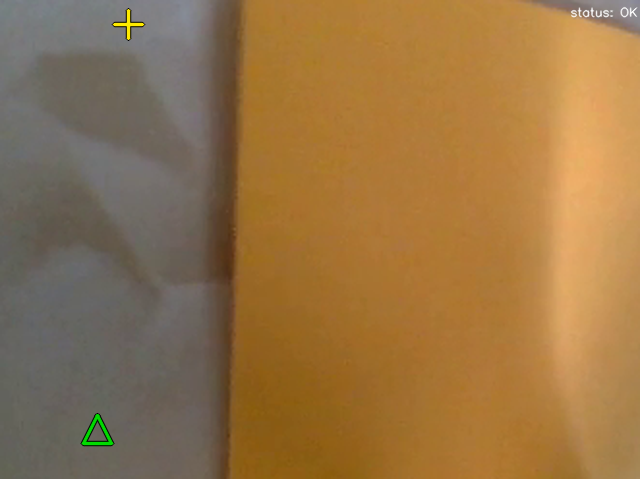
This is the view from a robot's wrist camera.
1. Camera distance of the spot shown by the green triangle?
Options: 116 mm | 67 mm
67 mm
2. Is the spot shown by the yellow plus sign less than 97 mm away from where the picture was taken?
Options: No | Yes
Yes
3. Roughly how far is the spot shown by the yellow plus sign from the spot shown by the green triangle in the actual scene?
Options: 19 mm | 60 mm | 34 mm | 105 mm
34 mm
